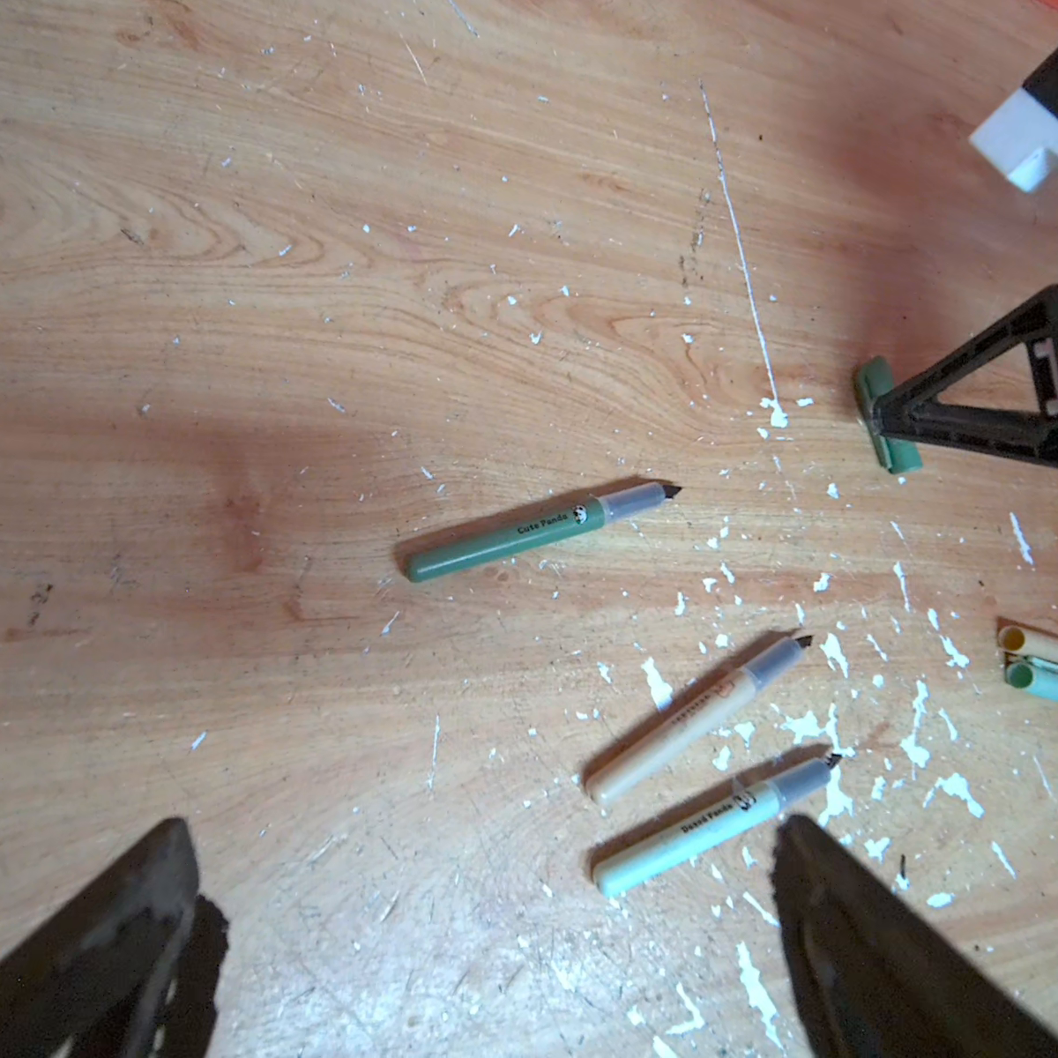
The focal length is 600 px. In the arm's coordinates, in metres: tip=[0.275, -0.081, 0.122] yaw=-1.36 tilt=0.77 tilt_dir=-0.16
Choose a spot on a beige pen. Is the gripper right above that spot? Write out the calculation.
Beige pen: at (692, 724)
Where the gripper would land: (362, 757)
Gap right in the picture ≈ 0.124 m
Gap up in the picture ≈ 0.006 m
Picture right, in the arm's axes = (cos(yaw), sin(yaw)) = (cos(-1.36), sin(-1.36)) = (0.209, -0.978)
Picture up, in the arm's axes = (-sin(yaw), cos(yaw)) = (0.978, 0.209)
Move = gap right × picture right + gap up × picture up = 0.124 × (0.209, -0.978) + 0.006 × (0.978, 0.209) = (0.032, -0.120) m
Target = tip + move = (0.275, -0.081) + (0.032, -0.120) = (0.307, -0.201) m
Distance to move = √(0.032² + (-0.120)²) = 0.124 m
Lined up (within 0.02 m)? 0.124 ≥ 0.02, so no
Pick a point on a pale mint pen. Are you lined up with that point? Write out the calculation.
Pale mint pen: at (711, 830)
Where the gripper would land: (362, 757)
Gap right in the picture ≈ 0.129 m
Gap up in the picture ≈ -0.030 m
Picture right, in the arm's axes = (cos(yaw), sin(yaw)) = (cos(-1.36), sin(-1.36)) = (0.209, -0.978)
Picture up, in the arm's axes = (-sin(yaw), cos(yaw)) = (0.978, 0.209)
Move = gap right × picture right + gap up × picture up = 0.129 × (0.209, -0.978) + (-0.030) × (0.978, 0.209) = (-0.002, -0.132) m
Target = tip + move = (0.275, -0.081) + (-0.002, -0.132) = (0.273, -0.213) m
Distance to move = √((-0.002)² + (-0.132)²) = 0.132 m
Lined up (within 0.02 m)? 0.132 ≥ 0.02, so no
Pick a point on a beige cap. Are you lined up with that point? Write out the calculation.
Beige cap: at (1046, 645)
Where the gripper would land: (362, 757)
Gap right in the picture ≈ 0.347 m
Gap up in the picture ≈ 0.034 m
Picture right, in the arm's axes = (cos(yaw), sin(yaw)) = (cos(-1.36), sin(-1.36)) = (0.209, -0.978)
Picture up, in the arm's axes = (-sin(yaw), cos(yaw)) = (0.978, 0.209)
Move = gap right × picture right + gap up × picture up = 0.347 × (0.209, -0.978) + 0.034 × (0.978, 0.209) = (0.106, -0.332) m
Target = tip + move = (0.275, -0.081) + (0.106, -0.332) = (0.381, -0.413) m
Distance to move = √(0.106² + (-0.332)²) = 0.349 m
Lined up (within 0.02 m)? 0.349 ≥ 0.02, so no
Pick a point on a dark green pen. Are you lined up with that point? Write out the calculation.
Dark green pen: at (538, 536)
Where the gripper would land: (362, 757)
Gap right in the picture ≈ 0.061 m
Gap up in the picture ≈ 0.071 m
Picture right, in the arm's axes = (cos(yaw), sin(yaw)) = (cos(-1.36), sin(-1.36)) = (0.209, -0.978)
Picture up, in the arm's axes = (-sin(yaw), cos(yaw)) = (0.978, 0.209)
Move = gap right × picture right + gap up × picture up = 0.061 × (0.209, -0.978) + 0.071 × (0.978, 0.209) = (0.082, -0.045) m
Target = tip + move = (0.275, -0.081) + (0.082, -0.045) = (0.357, -0.126) m
Distance to move = √(0.082² + (-0.045)²) = 0.094 m
Lined up (within 0.02 m)? 0.094 ≥ 0.02, so no
